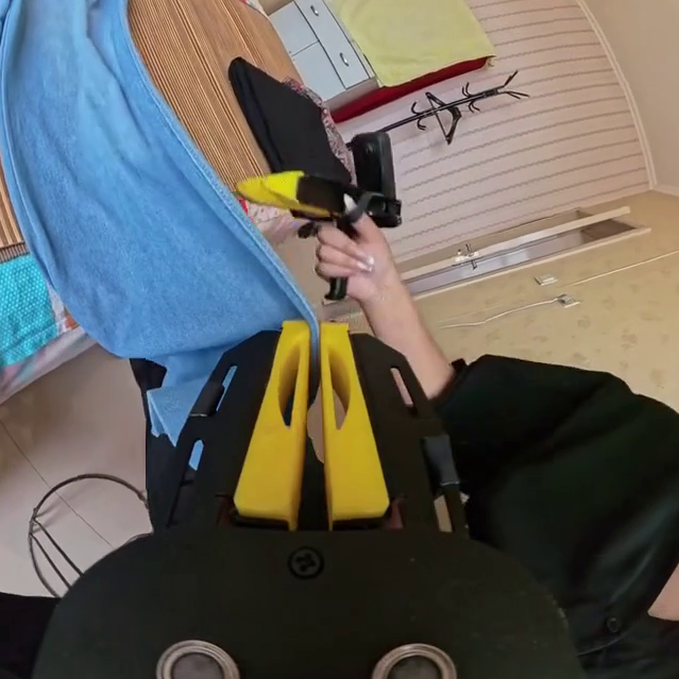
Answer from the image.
> For this image, is pixel (429,103) less than 3 metres away from the camera?
a) Yes
b) No
a) Yes
> between pixel (81,377) and pixel (554,115) which is further from camera
a) pixel (81,377)
b) pixel (554,115)
b) pixel (554,115)
> How far do you reckon pixel (465,193) is from pixel (243,154)?
a) 2.16 metres
b) 1.14 metres
a) 2.16 metres
> how far is pixel (81,377) from pixel (554,115) in real life
a) 3.20 metres
b) 1.80 metres
a) 3.20 metres
> What's the range from the camera to pixel (243,154)?
a) 1.55 metres
b) 0.90 metres
c) 0.52 metres
d) 2.68 metres
c) 0.52 metres
